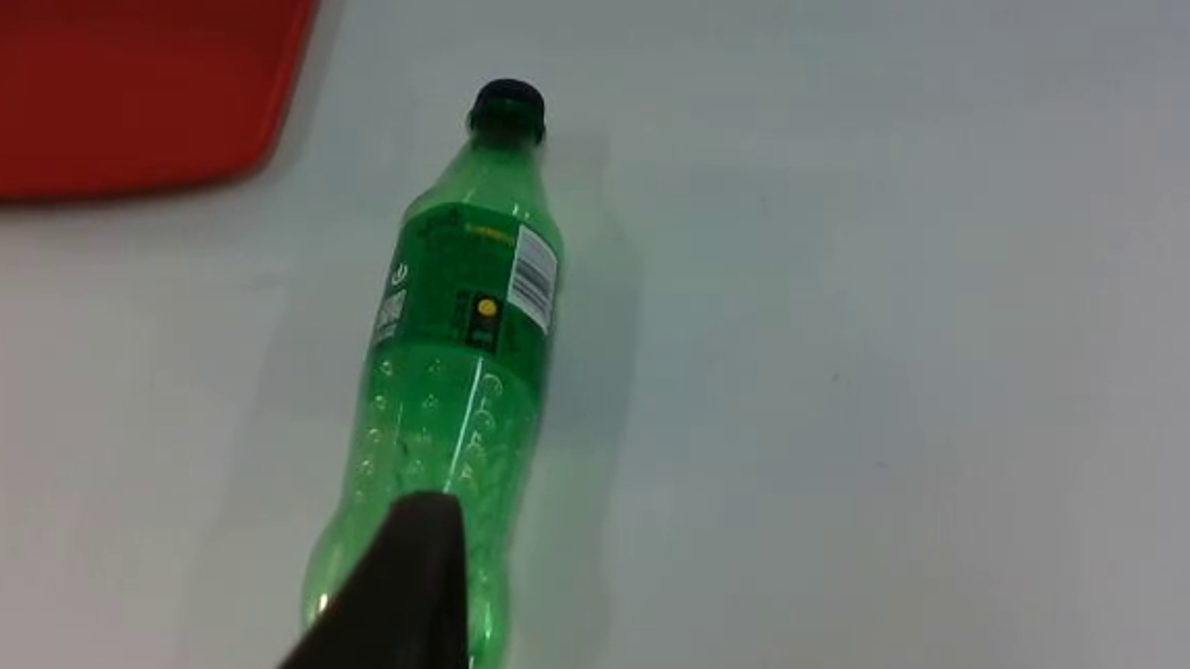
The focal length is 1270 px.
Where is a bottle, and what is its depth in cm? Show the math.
Location: (455, 361)
Edge pixels: (367, 355), (541, 398)
Size in pixels = √((541 − 367)² + (398 − 355)²) = 179 px
Physical size ≈ 5.9 cm
Depth = focal length × physical size / size in pixels = 1270 × 5.9 / 179 = 41.9 cm
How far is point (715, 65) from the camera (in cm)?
56.7
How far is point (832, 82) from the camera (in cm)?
55.6
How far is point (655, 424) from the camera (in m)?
0.450
